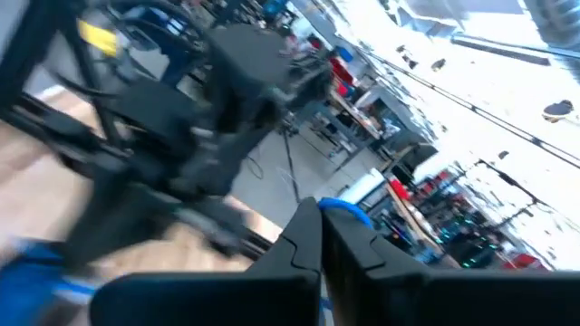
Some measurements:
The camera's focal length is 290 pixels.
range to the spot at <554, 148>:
350.4cm
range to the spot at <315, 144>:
467.5cm
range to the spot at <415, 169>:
375.0cm
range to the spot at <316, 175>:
405.9cm
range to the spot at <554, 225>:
358.5cm
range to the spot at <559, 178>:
354.4cm
